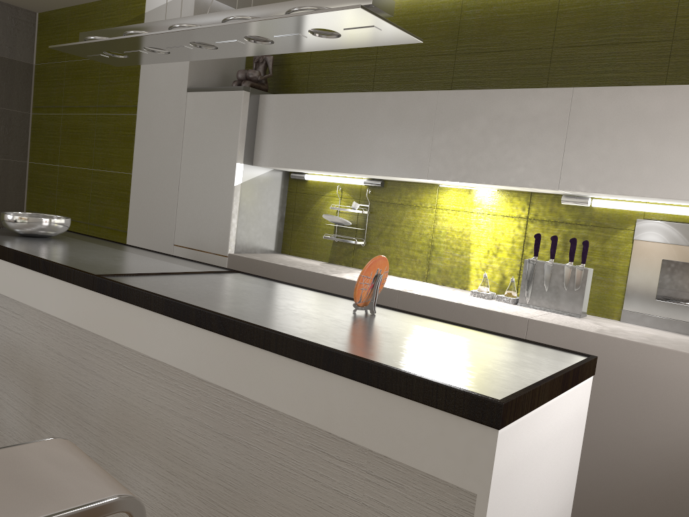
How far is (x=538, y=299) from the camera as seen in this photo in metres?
2.78

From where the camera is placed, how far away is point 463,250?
10.4 ft

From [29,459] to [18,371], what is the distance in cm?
150

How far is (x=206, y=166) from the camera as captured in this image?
3.74m

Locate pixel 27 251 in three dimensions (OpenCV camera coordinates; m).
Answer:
(-1.29, -0.03, 2.43)

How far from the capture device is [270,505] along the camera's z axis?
71.3 inches

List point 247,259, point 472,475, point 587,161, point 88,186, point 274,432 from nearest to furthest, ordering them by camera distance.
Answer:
1. point 472,475
2. point 274,432
3. point 587,161
4. point 247,259
5. point 88,186

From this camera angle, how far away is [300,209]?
3883mm

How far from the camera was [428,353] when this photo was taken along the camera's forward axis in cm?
148

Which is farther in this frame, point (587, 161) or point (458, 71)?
point (458, 71)

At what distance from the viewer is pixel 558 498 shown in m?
1.57

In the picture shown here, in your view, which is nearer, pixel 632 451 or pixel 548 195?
pixel 632 451

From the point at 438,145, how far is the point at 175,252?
6.40 ft

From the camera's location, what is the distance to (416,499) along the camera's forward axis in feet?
4.91

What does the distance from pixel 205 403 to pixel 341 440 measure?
0.58 m

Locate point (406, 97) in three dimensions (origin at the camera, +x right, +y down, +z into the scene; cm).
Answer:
(31, -81, 300)

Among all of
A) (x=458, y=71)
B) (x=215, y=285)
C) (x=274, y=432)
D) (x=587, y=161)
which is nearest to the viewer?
(x=274, y=432)

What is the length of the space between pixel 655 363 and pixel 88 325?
2039 mm

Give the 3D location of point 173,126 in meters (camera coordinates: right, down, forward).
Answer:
(-1.13, -0.87, 3.93)

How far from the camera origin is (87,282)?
2.05m

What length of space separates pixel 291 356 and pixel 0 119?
15.1 feet

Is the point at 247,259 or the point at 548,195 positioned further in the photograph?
the point at 247,259

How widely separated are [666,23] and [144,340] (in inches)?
98.2
